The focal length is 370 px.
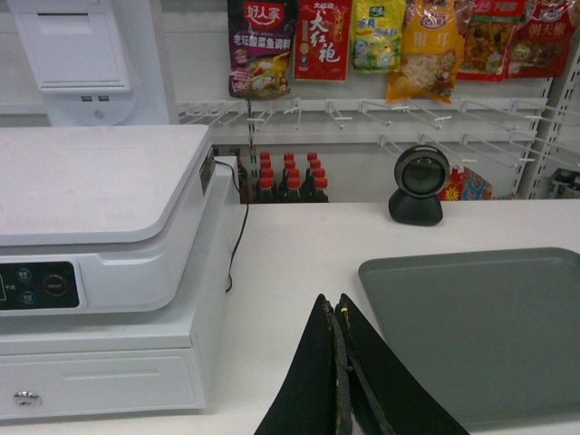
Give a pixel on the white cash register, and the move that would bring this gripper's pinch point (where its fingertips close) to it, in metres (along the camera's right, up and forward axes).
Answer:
(100, 263), offset (-0.147, -0.004, 0.157)

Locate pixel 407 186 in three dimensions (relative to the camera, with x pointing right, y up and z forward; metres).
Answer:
(0.190, 0.068, 0.631)

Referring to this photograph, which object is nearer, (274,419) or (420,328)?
(274,419)

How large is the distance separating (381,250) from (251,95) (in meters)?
0.618

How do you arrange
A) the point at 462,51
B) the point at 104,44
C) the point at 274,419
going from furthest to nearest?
the point at 462,51, the point at 104,44, the point at 274,419

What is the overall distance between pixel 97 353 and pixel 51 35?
0.423 metres

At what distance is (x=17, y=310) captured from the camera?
26.0 centimetres

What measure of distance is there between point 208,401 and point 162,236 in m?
0.175

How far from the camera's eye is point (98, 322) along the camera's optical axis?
11.31 inches

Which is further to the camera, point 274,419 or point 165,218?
point 165,218

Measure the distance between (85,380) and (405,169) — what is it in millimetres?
530

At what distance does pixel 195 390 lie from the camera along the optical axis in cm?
31.3

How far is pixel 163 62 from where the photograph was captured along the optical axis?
1.787 feet

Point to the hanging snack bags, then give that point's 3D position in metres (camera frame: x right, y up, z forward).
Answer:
(322,38), at (0.064, 0.478, 0.929)

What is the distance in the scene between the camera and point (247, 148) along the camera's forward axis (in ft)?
3.575

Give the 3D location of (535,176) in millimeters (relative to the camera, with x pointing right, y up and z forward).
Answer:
(782, 163, 1192)

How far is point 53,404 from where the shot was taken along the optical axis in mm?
308

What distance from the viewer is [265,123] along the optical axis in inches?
41.64

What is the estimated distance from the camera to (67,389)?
0.301m
